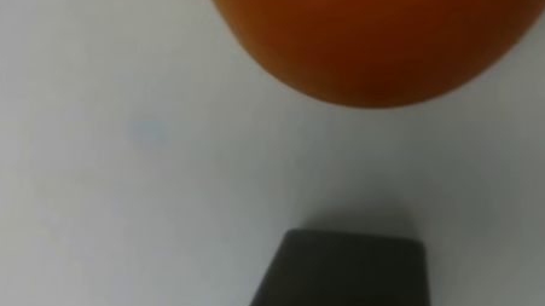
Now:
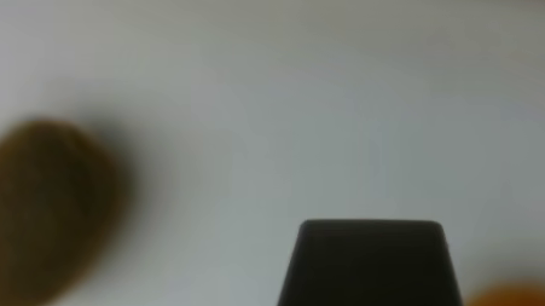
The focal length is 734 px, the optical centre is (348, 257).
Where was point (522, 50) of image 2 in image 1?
out of view
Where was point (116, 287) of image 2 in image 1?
out of view
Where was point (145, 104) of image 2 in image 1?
out of view
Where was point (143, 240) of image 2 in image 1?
out of view
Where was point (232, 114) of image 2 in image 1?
out of view
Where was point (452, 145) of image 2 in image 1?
out of view
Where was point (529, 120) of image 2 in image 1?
out of view
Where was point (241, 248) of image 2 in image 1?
out of view
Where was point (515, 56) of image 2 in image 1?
out of view
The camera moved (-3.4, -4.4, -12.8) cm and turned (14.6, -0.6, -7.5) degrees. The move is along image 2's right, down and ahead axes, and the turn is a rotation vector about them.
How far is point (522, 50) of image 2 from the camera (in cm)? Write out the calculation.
Match in image 1: out of view, so can't triangulate
Depth ~ 28.6 cm
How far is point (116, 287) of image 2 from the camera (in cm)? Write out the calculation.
Match in image 1: out of view, so can't triangulate
Depth ~ 30.7 cm
